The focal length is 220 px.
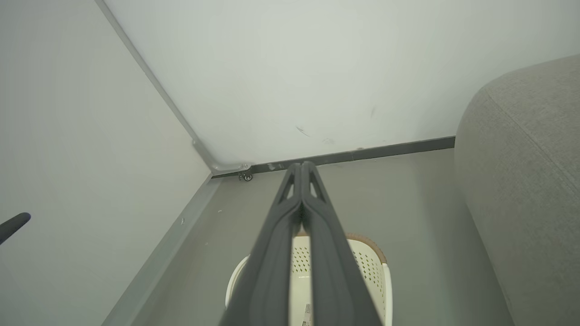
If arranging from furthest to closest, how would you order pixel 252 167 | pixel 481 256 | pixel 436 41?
pixel 252 167 → pixel 436 41 → pixel 481 256

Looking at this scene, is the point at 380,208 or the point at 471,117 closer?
the point at 471,117

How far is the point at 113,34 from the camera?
791 mm

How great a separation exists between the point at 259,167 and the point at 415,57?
766 millimetres

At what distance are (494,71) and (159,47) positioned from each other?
3.626 feet

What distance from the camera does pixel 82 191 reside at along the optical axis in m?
0.67

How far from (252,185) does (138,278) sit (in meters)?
0.56

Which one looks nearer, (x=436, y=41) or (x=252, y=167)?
(x=436, y=41)

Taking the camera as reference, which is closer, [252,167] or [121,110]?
[121,110]

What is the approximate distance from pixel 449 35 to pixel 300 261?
0.71 metres

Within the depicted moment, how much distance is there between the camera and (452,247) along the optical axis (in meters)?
0.55

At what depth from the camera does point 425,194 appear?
69.4 centimetres

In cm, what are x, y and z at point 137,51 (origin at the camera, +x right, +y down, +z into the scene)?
(-60.2, -50.7, 86.7)

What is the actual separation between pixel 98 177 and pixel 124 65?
43.4 cm

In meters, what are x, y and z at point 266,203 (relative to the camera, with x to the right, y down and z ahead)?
(-0.100, 0.098, 0.949)

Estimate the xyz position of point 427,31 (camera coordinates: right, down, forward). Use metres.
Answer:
(0.367, -0.396, 0.586)

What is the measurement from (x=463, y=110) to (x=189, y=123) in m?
1.09

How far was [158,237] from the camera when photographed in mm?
865

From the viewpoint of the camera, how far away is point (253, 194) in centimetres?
103.0

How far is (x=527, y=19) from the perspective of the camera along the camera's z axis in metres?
0.51

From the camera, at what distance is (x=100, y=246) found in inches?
27.12

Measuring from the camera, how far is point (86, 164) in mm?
682

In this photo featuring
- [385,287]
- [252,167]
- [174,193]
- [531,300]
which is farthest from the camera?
[252,167]
